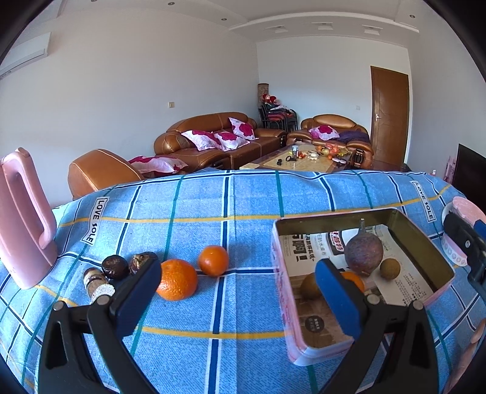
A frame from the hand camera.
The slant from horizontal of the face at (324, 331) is 3 degrees.
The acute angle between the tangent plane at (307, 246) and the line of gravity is 68 degrees.
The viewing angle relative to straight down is 63 degrees.
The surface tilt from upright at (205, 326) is 90 degrees.
